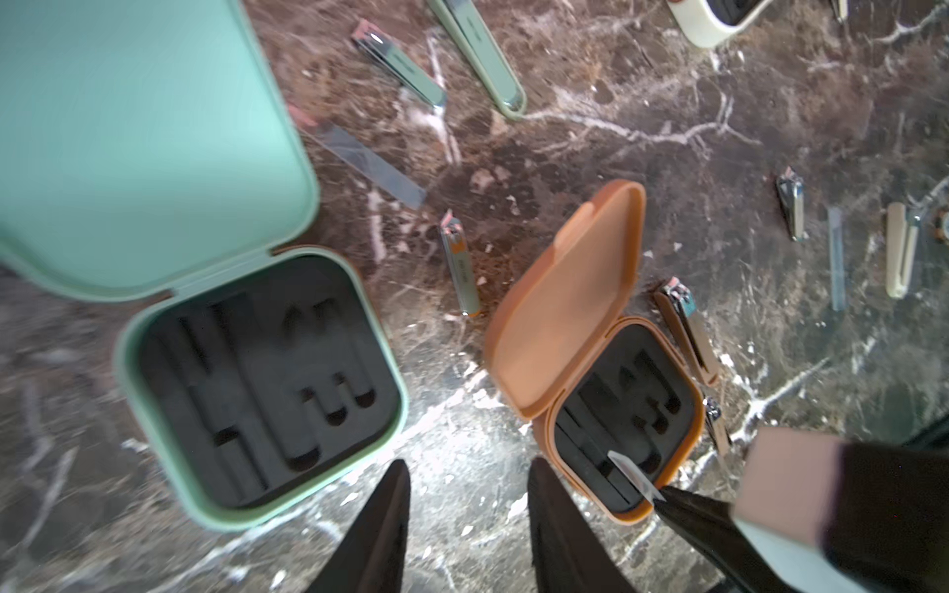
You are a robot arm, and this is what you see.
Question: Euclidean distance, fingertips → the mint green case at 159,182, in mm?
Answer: 152 mm

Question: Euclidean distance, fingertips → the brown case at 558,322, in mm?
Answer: 109 mm

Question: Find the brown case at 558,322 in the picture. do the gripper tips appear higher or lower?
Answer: lower

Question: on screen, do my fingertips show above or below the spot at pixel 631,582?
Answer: above

